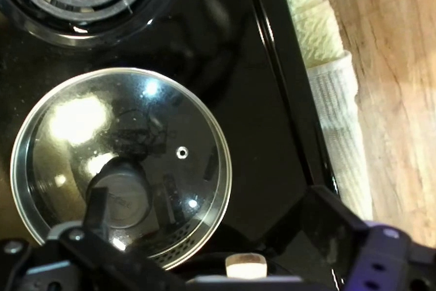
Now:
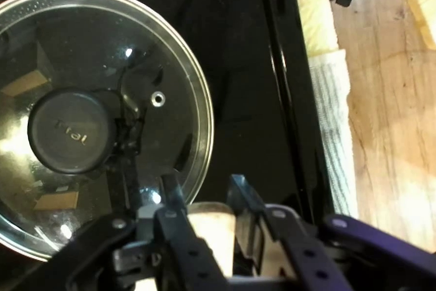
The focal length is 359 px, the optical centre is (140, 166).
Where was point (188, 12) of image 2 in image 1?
[200, 61]
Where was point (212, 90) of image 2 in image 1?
[227, 124]
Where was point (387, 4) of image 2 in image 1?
out of view
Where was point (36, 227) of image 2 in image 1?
hidden
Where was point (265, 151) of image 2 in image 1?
[278, 167]
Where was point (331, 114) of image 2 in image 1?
[340, 115]
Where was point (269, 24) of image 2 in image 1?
[273, 60]
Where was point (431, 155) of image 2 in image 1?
out of view
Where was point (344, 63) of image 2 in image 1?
[350, 68]
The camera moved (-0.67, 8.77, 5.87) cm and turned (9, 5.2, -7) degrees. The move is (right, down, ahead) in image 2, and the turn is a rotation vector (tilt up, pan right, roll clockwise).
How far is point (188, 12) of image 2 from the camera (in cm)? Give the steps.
Match in image 1: (200, 61)
Lens distortion: small
With the camera's turn undone = (200, 61) rotated by (-9, -5.2, 7) degrees = (174, 126)
Disparity in y = 126 - 12 = 114 px
Pixels from centre = 126 - 166 = -40 px
Depth = (focal length * move down - pixels from centre * move ahead) / disparity = (359 * 8.77 - (-40) * 5.87) / 114 = (3148.43 - (-234.8)) / 114 = 3383.23 / 114 = 29.7 cm
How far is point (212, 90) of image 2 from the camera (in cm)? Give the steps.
Match in image 1: (227, 124)
Lens distortion: small
With the camera's turn undone = (227, 124) rotated by (-9, -5.2, 7) degrees = (194, 189)
Disparity in y = 189 - 90 = 99 px
Pixels from centre = 189 - 166 = 23 px
Depth = (focal length * move down - pixels from centre * move ahead) / disparity = (359 * 8.77 - 23 * 5.87) / 99 = (3148.43 - 135.01) / 99 = 3013.42 / 99 = 30.4 cm
